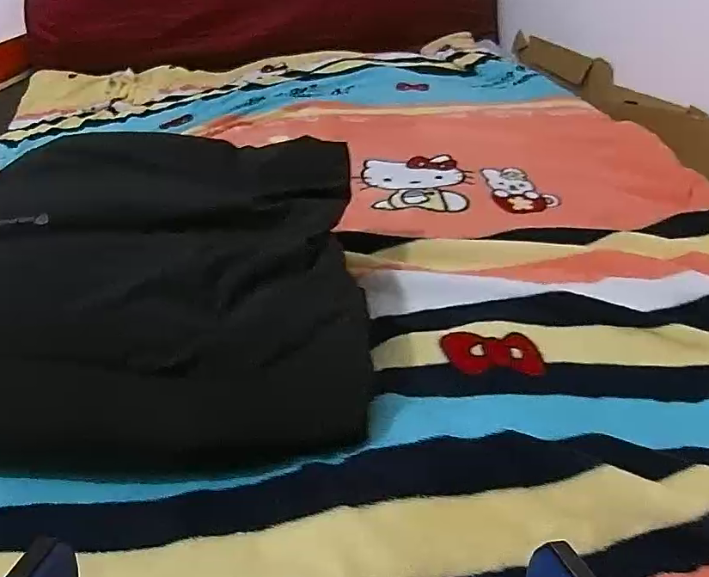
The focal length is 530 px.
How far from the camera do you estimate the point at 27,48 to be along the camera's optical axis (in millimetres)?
1385

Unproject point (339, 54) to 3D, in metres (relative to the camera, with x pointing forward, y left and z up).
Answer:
(1.376, 0.027, 0.655)

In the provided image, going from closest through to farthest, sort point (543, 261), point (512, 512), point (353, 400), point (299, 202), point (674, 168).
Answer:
point (512, 512) < point (353, 400) < point (299, 202) < point (543, 261) < point (674, 168)

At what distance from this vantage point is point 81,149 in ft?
1.286

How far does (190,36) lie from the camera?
1.438 m

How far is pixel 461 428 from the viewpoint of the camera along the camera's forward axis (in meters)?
0.289

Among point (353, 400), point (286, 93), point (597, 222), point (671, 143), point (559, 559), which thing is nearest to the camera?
point (559, 559)

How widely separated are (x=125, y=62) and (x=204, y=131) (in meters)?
0.747

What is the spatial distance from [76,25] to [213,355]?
5.266 ft

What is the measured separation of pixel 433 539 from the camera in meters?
0.226

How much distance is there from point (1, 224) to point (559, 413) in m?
0.392

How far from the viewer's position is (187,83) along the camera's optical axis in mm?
1366

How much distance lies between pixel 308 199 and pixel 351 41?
4.257 feet

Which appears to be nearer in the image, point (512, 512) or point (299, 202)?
point (512, 512)

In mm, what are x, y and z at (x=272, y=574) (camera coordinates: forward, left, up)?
(212, 36, -128)

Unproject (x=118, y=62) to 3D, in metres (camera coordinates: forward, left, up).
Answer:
(1.439, 0.704, 0.742)

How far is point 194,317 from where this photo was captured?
28.9 cm

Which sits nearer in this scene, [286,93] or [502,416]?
[502,416]

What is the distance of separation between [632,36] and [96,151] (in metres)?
0.947

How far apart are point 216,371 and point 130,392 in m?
0.052

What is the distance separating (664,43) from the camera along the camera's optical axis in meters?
0.738

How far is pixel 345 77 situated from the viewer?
121.4cm

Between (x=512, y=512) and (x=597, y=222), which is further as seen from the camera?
(x=597, y=222)
